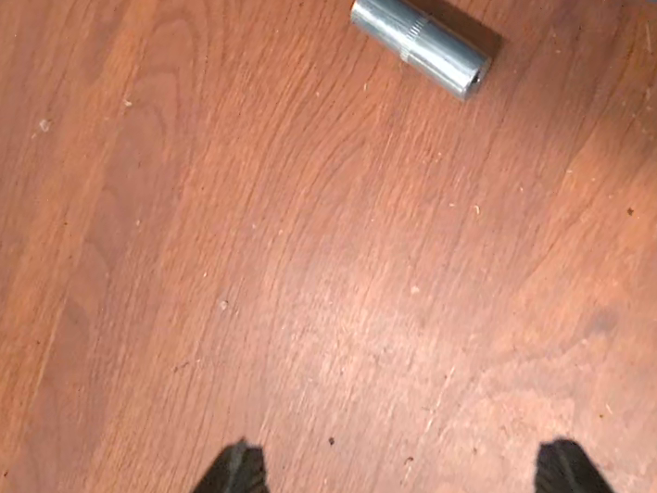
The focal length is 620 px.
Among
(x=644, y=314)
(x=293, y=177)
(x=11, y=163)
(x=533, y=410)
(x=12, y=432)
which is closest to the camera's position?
(x=644, y=314)

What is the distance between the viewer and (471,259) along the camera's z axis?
21.1 cm

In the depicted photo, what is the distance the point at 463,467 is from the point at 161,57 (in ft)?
0.600

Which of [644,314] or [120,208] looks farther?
[120,208]

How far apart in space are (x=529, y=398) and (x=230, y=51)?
6.28 inches

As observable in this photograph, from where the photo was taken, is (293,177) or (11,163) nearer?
(293,177)

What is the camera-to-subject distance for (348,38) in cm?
21.7

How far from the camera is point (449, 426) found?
0.224 metres

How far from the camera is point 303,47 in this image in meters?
0.226

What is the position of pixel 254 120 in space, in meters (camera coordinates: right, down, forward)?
(-0.027, -0.046, 0.239)

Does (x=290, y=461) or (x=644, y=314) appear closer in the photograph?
(x=644, y=314)

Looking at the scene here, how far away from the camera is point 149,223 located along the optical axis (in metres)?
0.267

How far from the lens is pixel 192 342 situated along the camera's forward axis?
10.48 inches

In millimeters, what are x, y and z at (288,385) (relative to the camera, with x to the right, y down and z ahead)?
(-13, 47, 250)

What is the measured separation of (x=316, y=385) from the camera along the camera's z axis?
0.245 m

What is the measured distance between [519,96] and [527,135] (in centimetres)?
1.2

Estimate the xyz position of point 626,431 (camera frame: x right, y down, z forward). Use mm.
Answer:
(95, 54, 198)

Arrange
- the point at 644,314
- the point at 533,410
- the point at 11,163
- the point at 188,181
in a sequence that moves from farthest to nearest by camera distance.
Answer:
the point at 11,163
the point at 188,181
the point at 533,410
the point at 644,314

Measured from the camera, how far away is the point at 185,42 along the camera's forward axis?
0.812 ft

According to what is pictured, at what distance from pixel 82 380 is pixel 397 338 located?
0.145 meters

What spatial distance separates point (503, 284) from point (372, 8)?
0.096 meters

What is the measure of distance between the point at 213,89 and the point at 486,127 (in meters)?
0.109

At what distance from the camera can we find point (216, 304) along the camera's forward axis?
0.259 m
